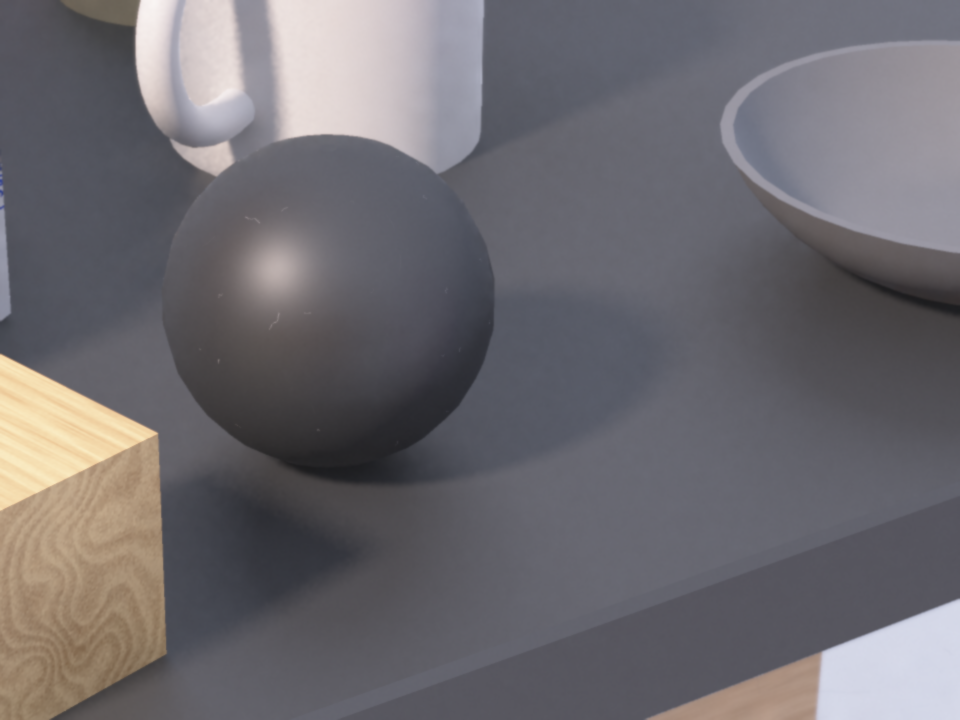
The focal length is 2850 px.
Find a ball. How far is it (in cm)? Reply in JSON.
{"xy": [328, 300], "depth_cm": 53.8}
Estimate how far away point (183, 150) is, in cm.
71.1
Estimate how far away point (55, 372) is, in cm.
61.2
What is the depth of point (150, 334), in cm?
62.9
